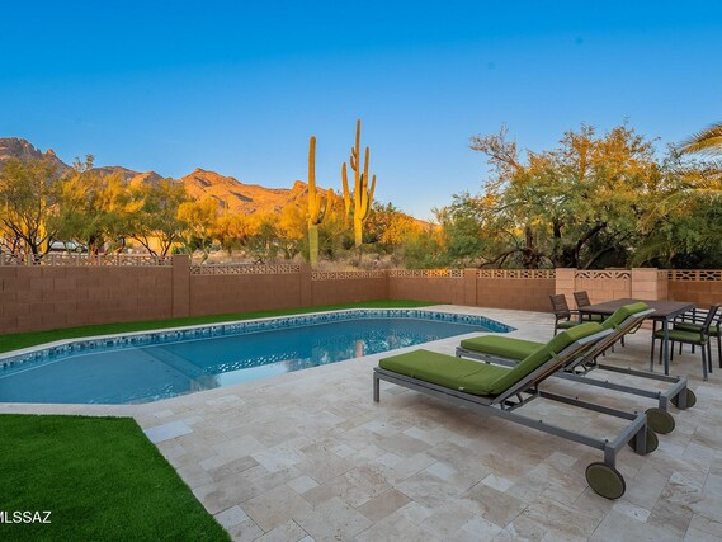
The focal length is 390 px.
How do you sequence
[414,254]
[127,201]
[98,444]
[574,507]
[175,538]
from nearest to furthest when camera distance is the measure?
[175,538] → [574,507] → [98,444] → [127,201] → [414,254]

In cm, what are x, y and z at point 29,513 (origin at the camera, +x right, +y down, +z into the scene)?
(-197, 144, 226)

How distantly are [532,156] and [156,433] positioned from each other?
16314 millimetres

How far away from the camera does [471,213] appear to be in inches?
645

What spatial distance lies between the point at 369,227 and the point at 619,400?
24.9m

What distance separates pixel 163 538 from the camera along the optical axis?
2095 millimetres

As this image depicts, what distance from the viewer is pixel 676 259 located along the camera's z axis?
1369 centimetres

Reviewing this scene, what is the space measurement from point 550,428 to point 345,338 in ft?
25.6

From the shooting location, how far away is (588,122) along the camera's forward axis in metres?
15.2

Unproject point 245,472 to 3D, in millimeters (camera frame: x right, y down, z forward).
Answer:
(-860, 1495, 2878)

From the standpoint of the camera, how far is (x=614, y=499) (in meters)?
2.59

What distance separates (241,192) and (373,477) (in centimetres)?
7821

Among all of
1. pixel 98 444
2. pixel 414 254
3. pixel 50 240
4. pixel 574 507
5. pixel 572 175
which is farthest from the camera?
pixel 414 254

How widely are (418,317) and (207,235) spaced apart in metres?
18.3

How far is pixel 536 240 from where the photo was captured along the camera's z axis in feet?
55.7

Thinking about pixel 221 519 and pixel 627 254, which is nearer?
pixel 221 519

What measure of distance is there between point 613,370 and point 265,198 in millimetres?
70532

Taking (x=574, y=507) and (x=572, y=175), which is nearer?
(x=574, y=507)

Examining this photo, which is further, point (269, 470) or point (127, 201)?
point (127, 201)

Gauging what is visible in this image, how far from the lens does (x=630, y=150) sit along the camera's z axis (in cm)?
1432

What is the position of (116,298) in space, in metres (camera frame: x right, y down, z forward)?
(-6.98, 0.79, 10.90)

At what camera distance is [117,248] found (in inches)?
929

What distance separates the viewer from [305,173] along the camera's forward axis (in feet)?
69.6
